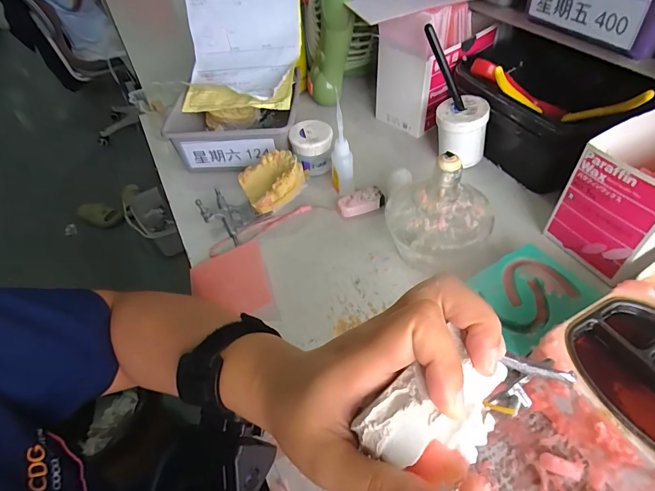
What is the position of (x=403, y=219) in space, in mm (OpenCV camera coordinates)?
(67, -23, 337)

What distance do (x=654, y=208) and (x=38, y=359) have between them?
0.457 meters

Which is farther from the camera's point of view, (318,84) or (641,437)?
(318,84)

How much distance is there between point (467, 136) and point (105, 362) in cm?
41.5

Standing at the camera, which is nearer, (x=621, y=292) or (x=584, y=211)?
(x=621, y=292)

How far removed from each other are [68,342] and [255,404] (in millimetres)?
166

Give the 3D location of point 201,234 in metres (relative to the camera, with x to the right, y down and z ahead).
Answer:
(-0.136, -0.012, 0.413)

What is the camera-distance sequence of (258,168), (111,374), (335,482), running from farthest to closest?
(258,168) → (111,374) → (335,482)

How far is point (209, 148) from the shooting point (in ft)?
1.470

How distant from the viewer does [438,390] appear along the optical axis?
0.470 feet

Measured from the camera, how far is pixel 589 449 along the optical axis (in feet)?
0.807

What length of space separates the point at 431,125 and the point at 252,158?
25.0cm

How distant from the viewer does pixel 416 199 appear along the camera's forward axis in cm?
33.5

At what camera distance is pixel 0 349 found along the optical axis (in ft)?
0.807

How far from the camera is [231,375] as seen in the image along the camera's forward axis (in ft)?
0.740

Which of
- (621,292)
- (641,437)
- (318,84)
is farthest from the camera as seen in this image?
(318,84)

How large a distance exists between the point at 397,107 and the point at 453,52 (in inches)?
3.70

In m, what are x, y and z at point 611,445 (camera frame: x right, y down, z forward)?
(0.165, 0.116, 0.222)

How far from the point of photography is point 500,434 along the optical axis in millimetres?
267

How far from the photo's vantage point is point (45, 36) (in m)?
1.483

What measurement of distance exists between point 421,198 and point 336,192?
0.138 meters

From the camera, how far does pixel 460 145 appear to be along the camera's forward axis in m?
0.440

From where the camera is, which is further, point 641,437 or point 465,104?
point 465,104
